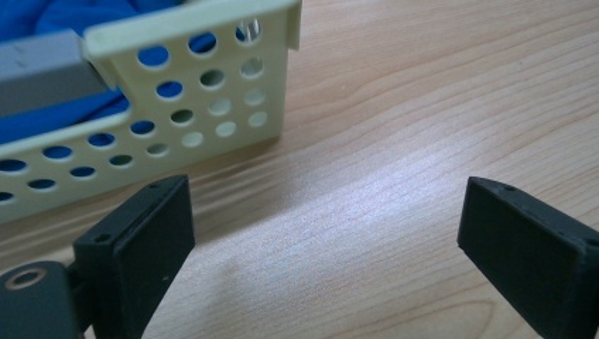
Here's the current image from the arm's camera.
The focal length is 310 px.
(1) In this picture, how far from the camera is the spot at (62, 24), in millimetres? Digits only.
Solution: 159
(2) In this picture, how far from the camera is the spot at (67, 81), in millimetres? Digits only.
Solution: 75
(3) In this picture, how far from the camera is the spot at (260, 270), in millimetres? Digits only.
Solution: 130
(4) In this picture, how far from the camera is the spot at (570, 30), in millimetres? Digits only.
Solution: 215
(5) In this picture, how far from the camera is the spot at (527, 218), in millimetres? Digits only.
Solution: 70
